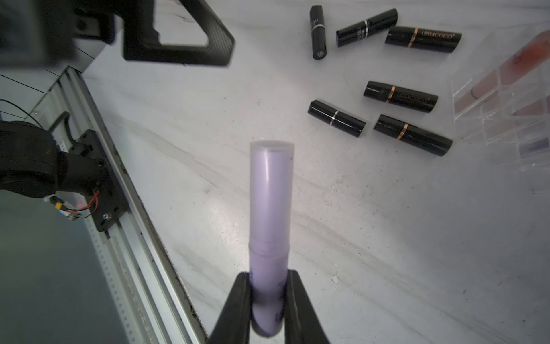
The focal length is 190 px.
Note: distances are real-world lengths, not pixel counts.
The vector from the point at (384, 215) to the point at (289, 219) has a length of 207mm.
The estimated distance from the point at (60, 91) to the point at (89, 333) is 488mm.
The range from the camera to the point at (384, 215) is 234mm.
The point at (389, 302) sits 217mm from the camera.
Relative to the camera, the point at (469, 22) is deeper than the point at (257, 167) by 174mm.
Measured from the camera, the point at (60, 91) sits behind the point at (289, 219) by 374mm.
The photo places the point at (89, 333) at a depth of 324mm.
